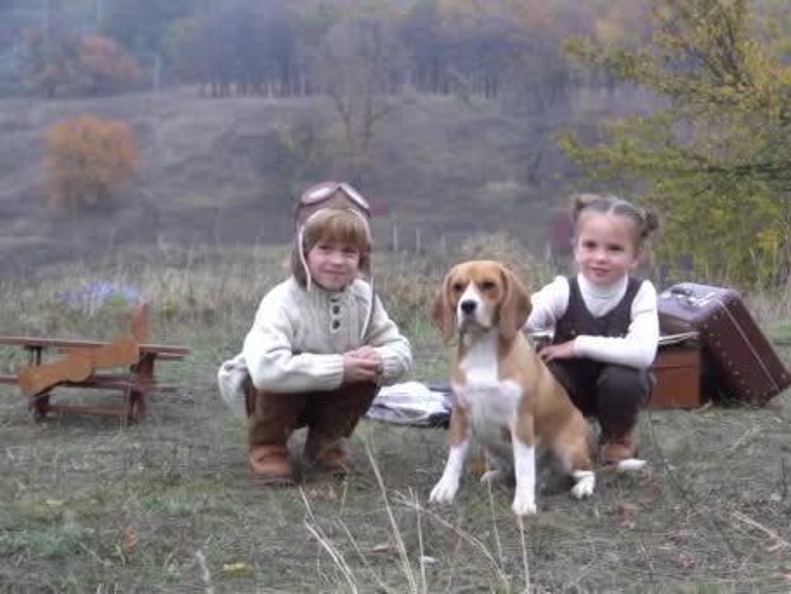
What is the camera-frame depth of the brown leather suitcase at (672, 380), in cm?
657.4
